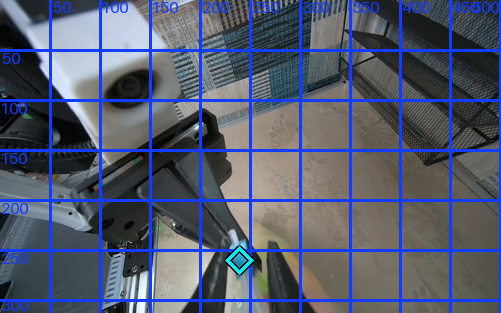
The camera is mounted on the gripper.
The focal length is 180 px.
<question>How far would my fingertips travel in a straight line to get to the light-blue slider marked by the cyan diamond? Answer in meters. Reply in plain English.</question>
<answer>Around 0.004 m to the light-blue slider marked by the cyan diamond.</answer>
